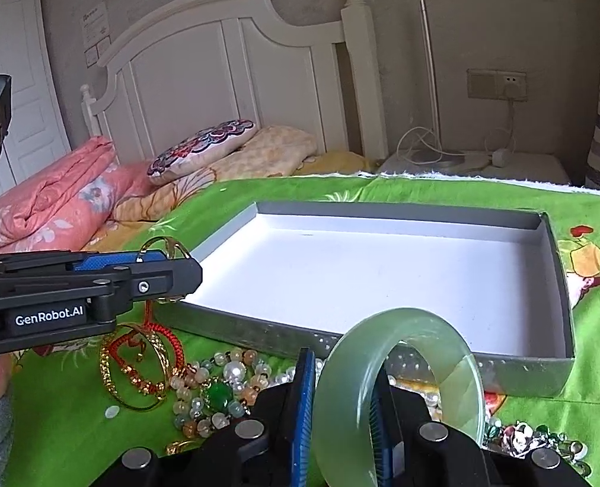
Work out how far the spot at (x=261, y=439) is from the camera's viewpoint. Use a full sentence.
The spot at (x=261, y=439) lies at roughly 0.072m from the camera.

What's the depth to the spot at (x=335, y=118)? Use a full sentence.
The range from the camera to the spot at (x=335, y=118) is 1.114m.

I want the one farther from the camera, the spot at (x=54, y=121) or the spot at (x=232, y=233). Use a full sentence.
In terms of distance to the camera, between the spot at (x=54, y=121) and the spot at (x=232, y=233) the larger belongs to the spot at (x=54, y=121).

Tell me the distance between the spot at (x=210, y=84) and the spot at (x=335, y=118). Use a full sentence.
In the real scene, the spot at (x=210, y=84) and the spot at (x=335, y=118) are separated by 0.514m, point to point.

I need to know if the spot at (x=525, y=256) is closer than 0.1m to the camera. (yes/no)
No

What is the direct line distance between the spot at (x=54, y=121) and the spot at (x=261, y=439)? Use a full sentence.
Between the spot at (x=54, y=121) and the spot at (x=261, y=439), the distance is 2.497m.

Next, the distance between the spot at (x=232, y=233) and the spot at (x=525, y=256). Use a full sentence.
The 3D distance between the spot at (x=232, y=233) and the spot at (x=525, y=256) comes to 0.266m.

